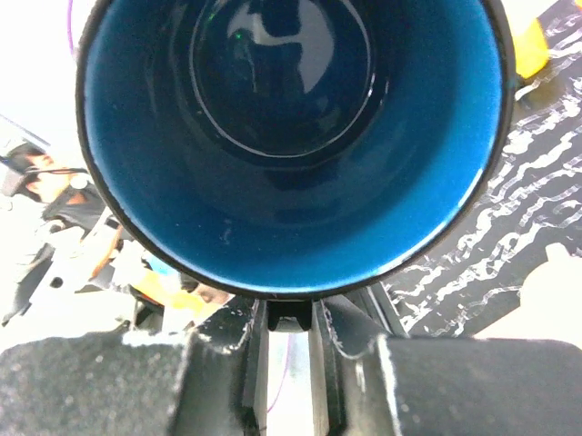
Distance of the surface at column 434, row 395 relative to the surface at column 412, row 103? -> Around 110 millimetres
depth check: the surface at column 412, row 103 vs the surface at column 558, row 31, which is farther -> The surface at column 558, row 31
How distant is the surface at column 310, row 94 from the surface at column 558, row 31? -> Around 686 millimetres
